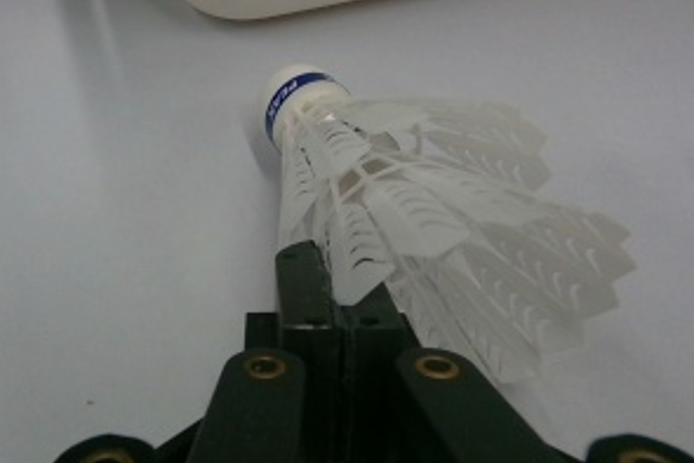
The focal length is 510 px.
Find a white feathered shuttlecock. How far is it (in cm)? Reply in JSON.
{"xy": [415, 172], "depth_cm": 9.8}
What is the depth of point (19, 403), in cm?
12.1
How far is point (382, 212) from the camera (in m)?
0.094
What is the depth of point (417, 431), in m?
0.063
